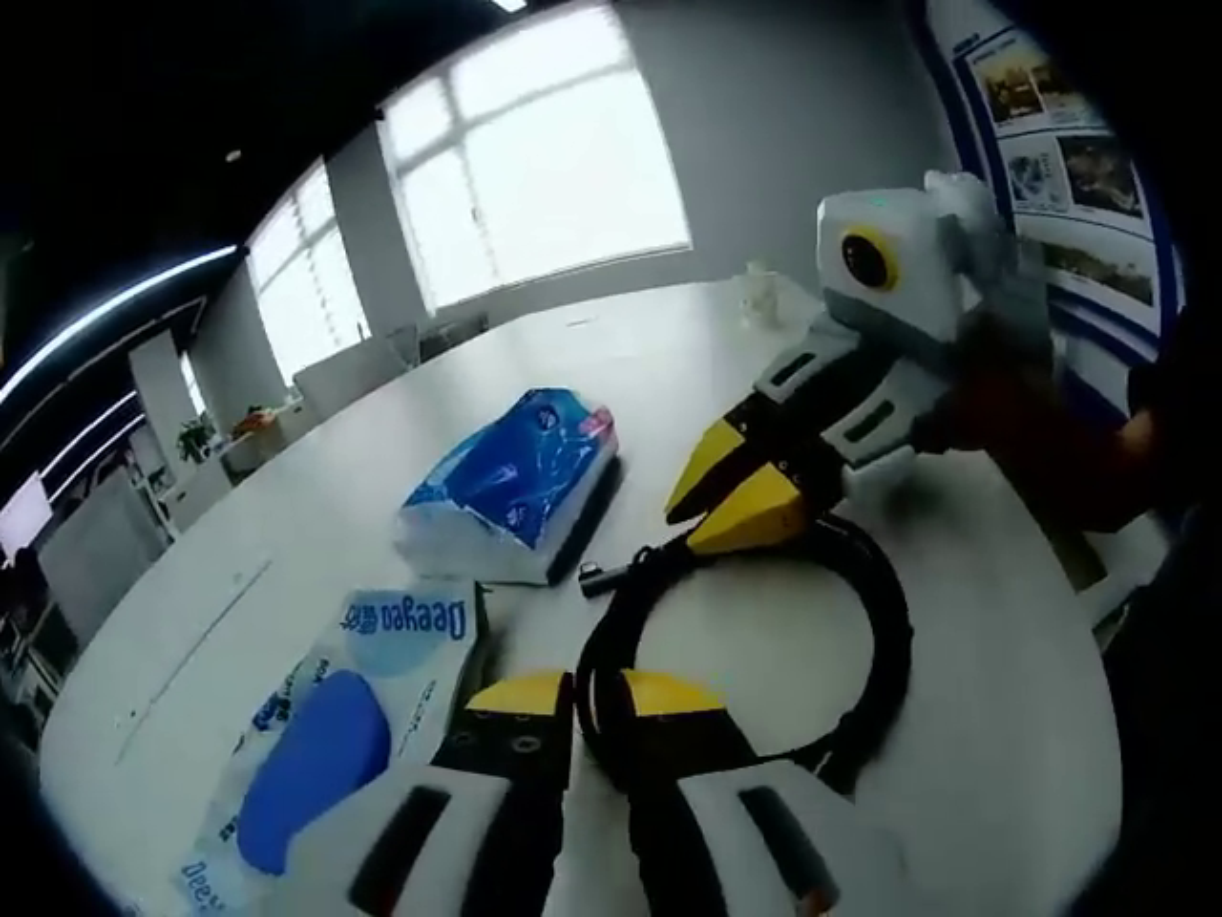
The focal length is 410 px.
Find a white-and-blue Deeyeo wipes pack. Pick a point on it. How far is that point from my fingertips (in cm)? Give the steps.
Where the fingertips would meet: at (598, 639), depth ≈ 12.4 cm
White-and-blue Deeyeo wipes pack: at (493, 514), depth ≈ 19.1 cm
Ahead = object depth − fingertip depth = 19.1 − 12.4 = 6.7 cm
Right of the fingertips ≈ -5.2 cm
Down from the fingertips ≈ -3.5 cm
Distance = √(ahead² + right² + down²) = √(6.7² + (-5.2)² + (-3.5)²) = 9.2 cm
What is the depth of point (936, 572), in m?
0.13
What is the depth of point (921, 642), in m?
0.11
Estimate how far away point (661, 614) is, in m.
0.16
